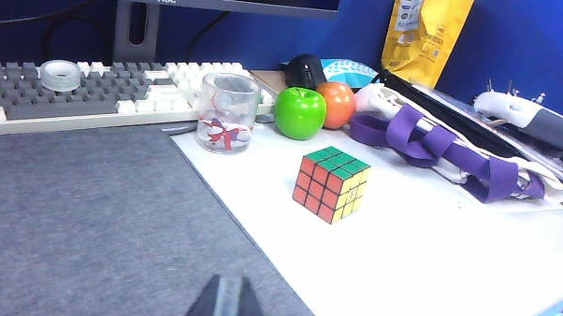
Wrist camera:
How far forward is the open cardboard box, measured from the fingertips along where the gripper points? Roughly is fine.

No open cardboard box in view, so I can't say.

